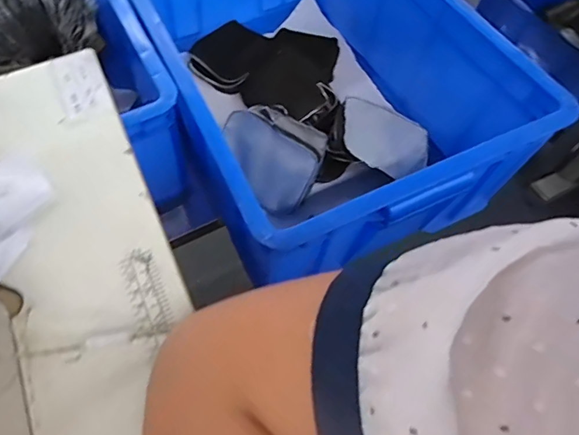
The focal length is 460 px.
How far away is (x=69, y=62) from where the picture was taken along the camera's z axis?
388 mm

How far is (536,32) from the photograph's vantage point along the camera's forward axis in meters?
1.116

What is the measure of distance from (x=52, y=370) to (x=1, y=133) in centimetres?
19.6

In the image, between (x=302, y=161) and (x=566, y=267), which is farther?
(x=302, y=161)

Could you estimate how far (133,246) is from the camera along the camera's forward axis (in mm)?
316

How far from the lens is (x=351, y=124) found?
60.9cm

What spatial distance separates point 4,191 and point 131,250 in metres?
0.106

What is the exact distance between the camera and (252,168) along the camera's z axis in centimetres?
59.3

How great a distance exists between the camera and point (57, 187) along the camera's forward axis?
324mm

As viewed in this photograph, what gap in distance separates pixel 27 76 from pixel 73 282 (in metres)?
0.203

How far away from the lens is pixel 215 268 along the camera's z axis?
80.8cm

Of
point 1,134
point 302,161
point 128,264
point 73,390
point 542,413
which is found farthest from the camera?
point 302,161

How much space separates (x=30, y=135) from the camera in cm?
34.7

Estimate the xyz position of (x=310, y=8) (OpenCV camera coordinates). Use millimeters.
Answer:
(33, -366, 787)

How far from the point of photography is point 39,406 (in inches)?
10.55

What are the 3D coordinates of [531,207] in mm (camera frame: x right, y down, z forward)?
(561, -28, 1151)

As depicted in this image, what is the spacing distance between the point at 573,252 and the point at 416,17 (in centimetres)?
50.3

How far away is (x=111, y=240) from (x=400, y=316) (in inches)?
8.54

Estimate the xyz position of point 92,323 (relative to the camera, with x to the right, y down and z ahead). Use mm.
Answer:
(-128, 68, 291)

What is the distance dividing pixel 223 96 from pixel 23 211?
0.436 meters

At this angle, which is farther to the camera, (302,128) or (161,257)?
(302,128)

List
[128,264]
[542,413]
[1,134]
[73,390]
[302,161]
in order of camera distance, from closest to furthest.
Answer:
[542,413] → [73,390] → [128,264] → [1,134] → [302,161]

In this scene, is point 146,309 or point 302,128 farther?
point 302,128
